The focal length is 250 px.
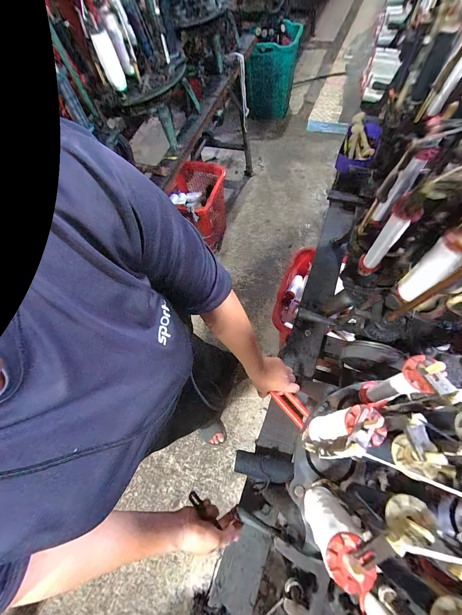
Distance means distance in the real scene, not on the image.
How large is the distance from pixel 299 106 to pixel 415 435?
2.67 m

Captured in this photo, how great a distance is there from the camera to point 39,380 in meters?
0.19

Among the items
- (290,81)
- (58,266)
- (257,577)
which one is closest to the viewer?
(58,266)

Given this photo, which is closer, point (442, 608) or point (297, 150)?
point (442, 608)

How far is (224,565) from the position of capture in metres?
0.52

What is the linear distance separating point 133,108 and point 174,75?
176 mm

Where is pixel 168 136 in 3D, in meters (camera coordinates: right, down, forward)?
(-0.228, -0.623, 0.944)

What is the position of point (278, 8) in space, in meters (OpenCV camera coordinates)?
(0.273, -1.720, 1.515)

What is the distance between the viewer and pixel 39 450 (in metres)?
0.20

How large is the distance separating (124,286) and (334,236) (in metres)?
0.78

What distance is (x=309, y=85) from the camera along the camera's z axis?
2.00 metres

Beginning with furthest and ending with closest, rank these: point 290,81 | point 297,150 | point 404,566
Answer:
1. point 297,150
2. point 290,81
3. point 404,566

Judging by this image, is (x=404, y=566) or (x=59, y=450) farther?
(x=404, y=566)

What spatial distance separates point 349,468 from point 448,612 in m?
0.18

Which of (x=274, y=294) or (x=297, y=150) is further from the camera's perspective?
(x=297, y=150)

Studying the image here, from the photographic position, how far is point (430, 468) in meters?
0.24

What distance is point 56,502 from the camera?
0.22 m

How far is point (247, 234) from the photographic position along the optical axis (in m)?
1.72

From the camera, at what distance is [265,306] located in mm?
1463

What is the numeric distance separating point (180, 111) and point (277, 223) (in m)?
0.85

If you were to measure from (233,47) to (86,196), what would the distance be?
1490 mm

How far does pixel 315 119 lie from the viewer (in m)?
2.01

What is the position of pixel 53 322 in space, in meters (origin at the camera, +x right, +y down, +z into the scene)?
(-0.135, 0.012, 0.191)
